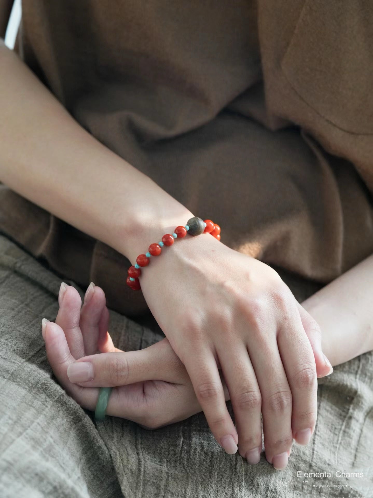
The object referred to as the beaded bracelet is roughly 2.7in long.
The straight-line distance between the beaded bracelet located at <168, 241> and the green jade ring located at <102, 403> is 4.4in.
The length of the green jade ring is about 0.8in.
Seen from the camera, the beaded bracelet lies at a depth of 17.9in.
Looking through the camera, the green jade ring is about 16.5in away.
